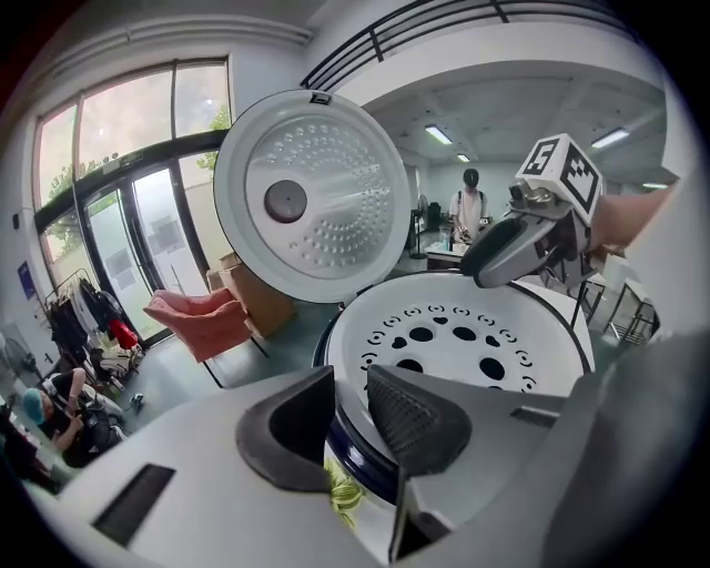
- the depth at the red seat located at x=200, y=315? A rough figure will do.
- 1.1m
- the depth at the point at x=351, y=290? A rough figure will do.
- 0.2m
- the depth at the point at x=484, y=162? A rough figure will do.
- 3.1m
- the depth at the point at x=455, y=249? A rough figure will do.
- 1.8m
